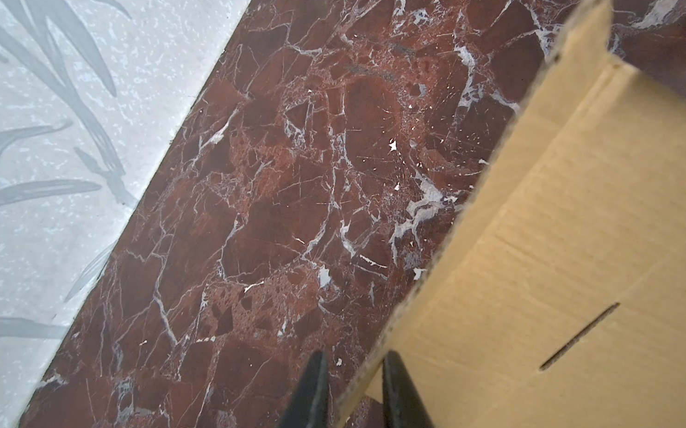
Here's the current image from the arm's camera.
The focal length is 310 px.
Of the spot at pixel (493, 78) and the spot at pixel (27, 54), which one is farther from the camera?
spot at pixel (27, 54)
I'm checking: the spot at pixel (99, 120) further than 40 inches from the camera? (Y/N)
N.
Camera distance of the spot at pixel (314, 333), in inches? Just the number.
12.7
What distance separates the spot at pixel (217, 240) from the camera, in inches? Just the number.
16.6
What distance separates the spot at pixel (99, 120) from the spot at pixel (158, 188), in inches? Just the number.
4.8
